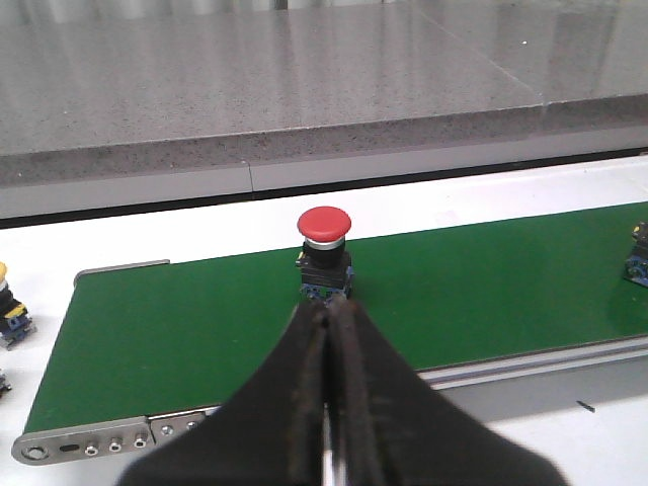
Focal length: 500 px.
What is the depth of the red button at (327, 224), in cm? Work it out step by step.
Real span ≈ 3.8 cm
Edge pixels: (298, 224), (350, 224)
Apparent span = 350 - 298 = 52 px
Distance = focal length × real span / apparent span = 500 × 3.8 / 52 = 36.5 cm
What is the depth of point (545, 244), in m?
0.434
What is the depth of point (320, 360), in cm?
9.4
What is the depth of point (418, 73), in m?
0.729
